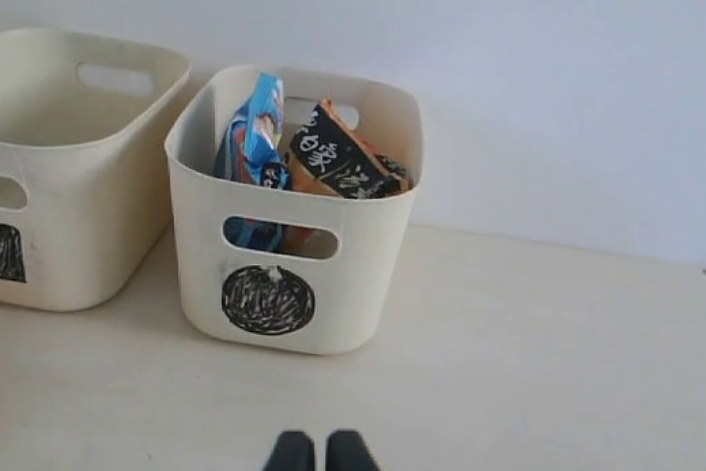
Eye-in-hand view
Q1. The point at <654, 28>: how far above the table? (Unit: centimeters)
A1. 22

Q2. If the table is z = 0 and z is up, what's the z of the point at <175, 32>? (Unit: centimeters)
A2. 16

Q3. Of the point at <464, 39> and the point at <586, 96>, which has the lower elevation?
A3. point at <586, 96>

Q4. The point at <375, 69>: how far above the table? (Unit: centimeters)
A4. 15

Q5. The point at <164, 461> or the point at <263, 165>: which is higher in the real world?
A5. point at <263, 165>

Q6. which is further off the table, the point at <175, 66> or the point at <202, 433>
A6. point at <175, 66>

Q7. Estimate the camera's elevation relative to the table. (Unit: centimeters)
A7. 34

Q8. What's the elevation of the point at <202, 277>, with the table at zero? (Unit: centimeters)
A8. 6

